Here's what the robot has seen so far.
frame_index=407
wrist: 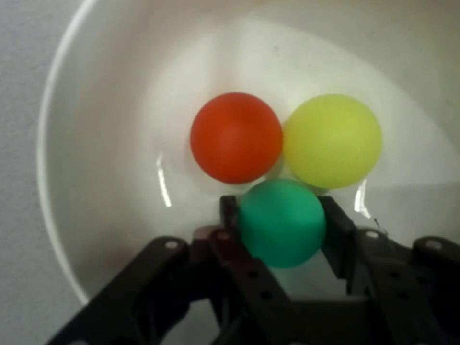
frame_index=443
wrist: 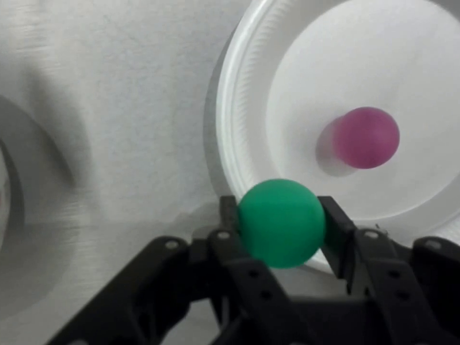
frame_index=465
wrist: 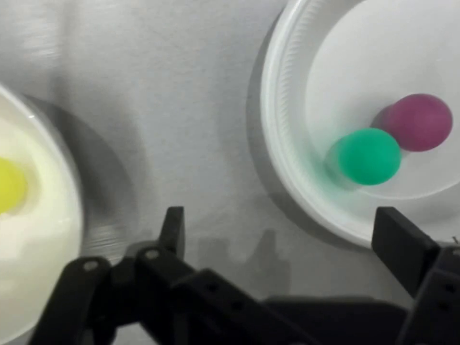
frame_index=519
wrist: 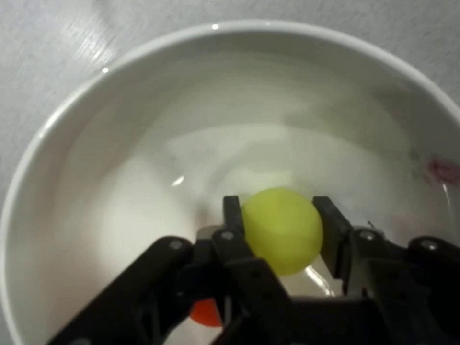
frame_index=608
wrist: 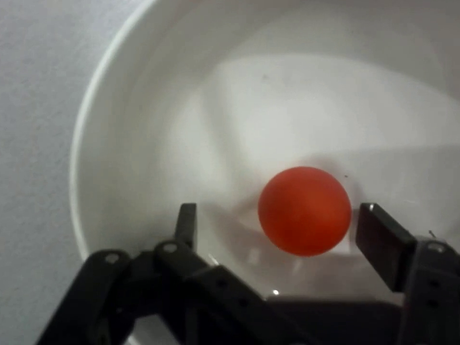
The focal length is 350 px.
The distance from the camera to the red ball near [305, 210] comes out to 15 cm.
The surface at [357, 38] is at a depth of 15 cm.
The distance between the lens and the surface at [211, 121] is 17 cm.
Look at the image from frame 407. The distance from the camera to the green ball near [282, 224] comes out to 14 cm.
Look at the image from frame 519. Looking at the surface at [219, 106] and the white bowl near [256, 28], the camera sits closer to the white bowl near [256, 28].
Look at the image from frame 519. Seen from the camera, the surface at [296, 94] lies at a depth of 15 cm.
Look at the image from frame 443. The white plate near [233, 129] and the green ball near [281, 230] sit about 9 cm from each other.
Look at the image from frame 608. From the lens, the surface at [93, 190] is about 13 cm away.
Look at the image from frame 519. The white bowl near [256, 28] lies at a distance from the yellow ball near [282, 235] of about 8 cm.
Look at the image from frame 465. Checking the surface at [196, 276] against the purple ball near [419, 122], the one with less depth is the surface at [196, 276].
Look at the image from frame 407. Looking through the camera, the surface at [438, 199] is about 16 cm away.
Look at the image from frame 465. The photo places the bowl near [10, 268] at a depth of 25 cm.
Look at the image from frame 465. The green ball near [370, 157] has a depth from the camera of 23 cm.
